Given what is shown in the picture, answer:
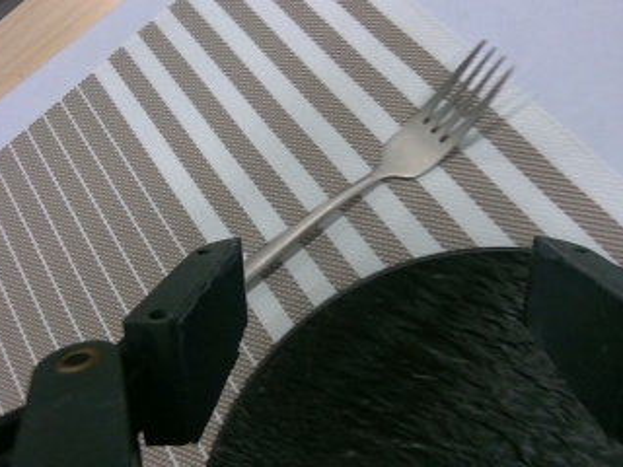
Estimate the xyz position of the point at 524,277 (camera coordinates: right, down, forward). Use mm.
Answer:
(74, 15, 140)

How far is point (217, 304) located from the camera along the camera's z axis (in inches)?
3.32

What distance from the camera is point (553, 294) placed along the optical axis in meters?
0.085

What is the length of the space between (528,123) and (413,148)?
50 millimetres

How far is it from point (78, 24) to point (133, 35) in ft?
0.180

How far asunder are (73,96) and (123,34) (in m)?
0.047

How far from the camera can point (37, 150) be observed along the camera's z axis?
9.98 inches

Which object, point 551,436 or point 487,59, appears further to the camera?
point 487,59

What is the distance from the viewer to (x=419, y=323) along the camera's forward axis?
14.9cm

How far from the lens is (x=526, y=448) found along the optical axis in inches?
5.52

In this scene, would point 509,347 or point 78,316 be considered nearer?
point 509,347

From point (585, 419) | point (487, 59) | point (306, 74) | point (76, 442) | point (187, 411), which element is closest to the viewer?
point (76, 442)

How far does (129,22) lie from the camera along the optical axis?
262 mm

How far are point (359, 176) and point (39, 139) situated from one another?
0.189 metres

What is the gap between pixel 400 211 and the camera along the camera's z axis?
7.09 inches

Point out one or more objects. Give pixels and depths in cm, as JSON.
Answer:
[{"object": "striped placemat", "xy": [133, 176], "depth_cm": 22.8}, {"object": "black textured plate", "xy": [427, 380], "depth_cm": 14.9}, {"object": "silver fork", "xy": [378, 176], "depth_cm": 18.5}]

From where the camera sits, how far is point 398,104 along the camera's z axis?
194 mm

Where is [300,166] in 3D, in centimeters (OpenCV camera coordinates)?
(-0.4, -3.2, 20.1)
